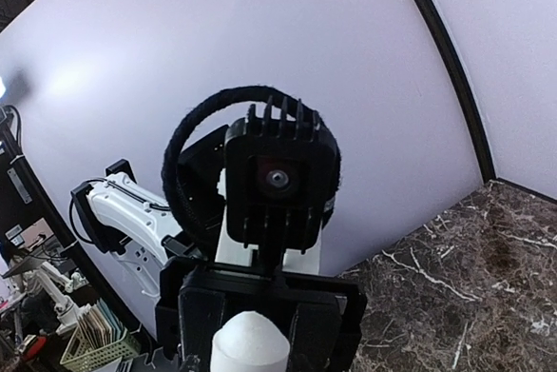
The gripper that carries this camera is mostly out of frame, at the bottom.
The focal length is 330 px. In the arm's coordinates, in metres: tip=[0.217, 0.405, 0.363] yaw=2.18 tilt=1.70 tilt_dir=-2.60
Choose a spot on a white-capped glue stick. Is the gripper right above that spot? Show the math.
White-capped glue stick: pixel (249, 354)
Spot straight below the gripper: below the picture
Gap right in the picture ≈ 0.010 m
Gap up in the picture ≈ -0.012 m, ignoring height (the point only appears above the landing spot because of the viewpoint)
Picture right, in the arm's axes = (cos(yaw), sin(yaw)) = (cos(2.18), sin(2.18)) = (-0.572, 0.820)
Picture up, in the arm's axes = (-sin(yaw), cos(yaw)) = (-0.820, -0.572)
Move = gap right × picture right + gap up × picture up = 0.010 × (-0.572, 0.820) + (-0.012) × (-0.820, -0.572) = (0.004, 0.015) m
Target = tip + move = (0.217, 0.405) + (0.004, 0.015) = (0.221, 0.420) m
Distance to move = √(0.004² + 0.015²) = 0.016 m
Lined up (within 0.02 m)? 0.016 < 0.02, so yes
